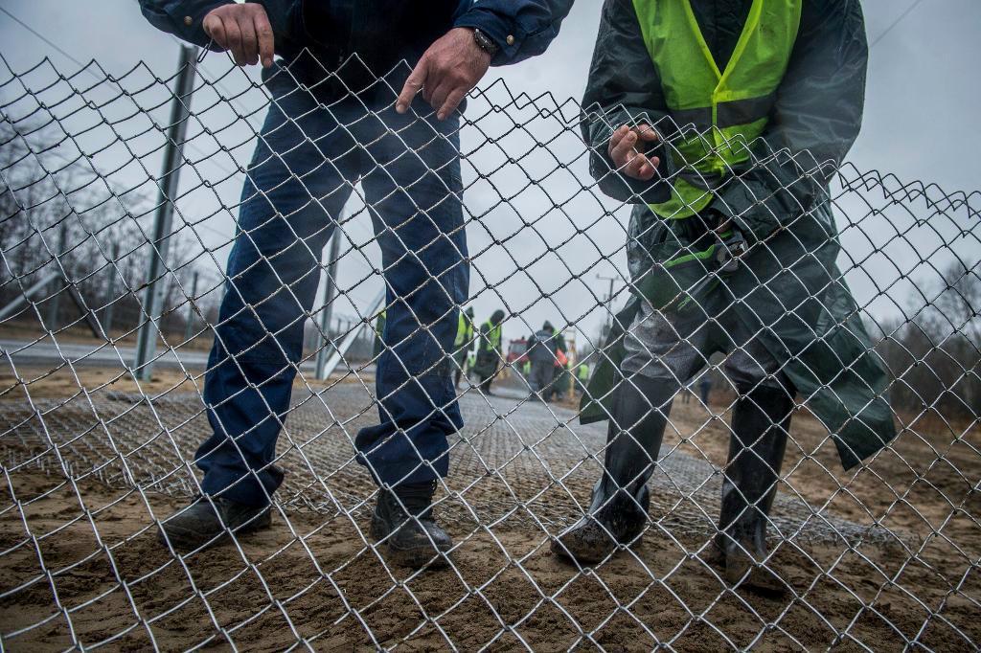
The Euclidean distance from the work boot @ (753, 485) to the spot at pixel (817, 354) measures 0.29 m.
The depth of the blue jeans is 1.39 m.
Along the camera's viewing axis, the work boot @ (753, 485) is 1.37 m out.
